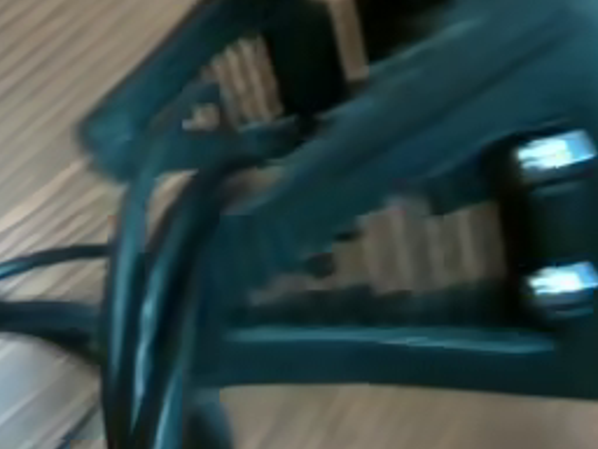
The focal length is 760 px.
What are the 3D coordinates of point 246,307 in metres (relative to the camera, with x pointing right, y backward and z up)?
(-0.008, -0.118, -0.013)

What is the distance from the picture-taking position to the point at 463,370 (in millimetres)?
125

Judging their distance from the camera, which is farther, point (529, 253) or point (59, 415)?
point (59, 415)

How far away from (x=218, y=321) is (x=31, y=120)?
0.31m

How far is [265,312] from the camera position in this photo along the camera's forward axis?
0.12m

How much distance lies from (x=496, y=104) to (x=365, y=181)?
0.02 m

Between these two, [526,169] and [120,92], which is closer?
[526,169]

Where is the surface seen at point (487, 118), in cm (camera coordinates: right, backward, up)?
(2.4, -10.8, 1.4)

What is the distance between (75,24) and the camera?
1.398 feet

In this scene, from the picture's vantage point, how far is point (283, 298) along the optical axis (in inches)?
4.71

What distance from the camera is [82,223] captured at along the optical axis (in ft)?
1.24

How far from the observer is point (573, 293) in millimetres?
121

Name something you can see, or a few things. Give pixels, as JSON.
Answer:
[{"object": "cables", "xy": [150, 347]}]

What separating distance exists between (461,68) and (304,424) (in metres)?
0.31

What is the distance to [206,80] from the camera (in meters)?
0.21

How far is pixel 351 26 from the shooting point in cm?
21.4
